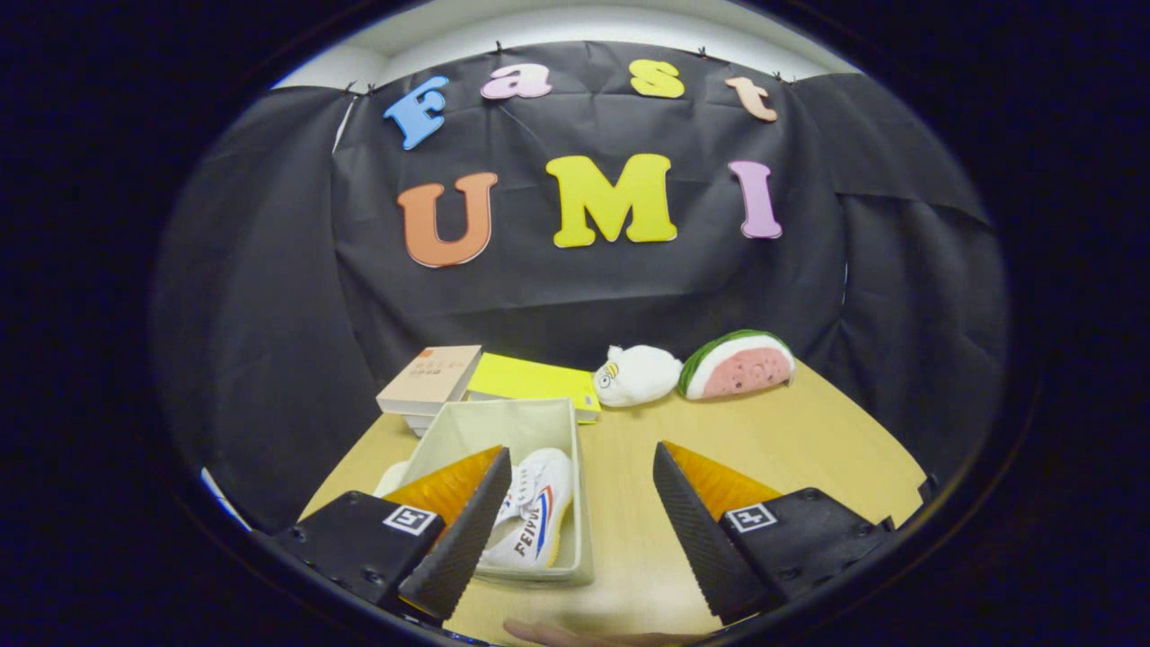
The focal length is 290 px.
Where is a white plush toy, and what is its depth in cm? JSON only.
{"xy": [636, 378], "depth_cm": 56.2}
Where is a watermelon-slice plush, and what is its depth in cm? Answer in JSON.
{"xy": [744, 362], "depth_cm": 54.9}
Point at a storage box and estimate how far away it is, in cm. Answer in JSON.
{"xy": [525, 425], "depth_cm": 39.3}
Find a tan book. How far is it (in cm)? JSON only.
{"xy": [429, 385], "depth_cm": 47.5}
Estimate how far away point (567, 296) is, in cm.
76.8
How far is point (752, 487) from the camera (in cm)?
8.1
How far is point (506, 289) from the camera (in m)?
0.75
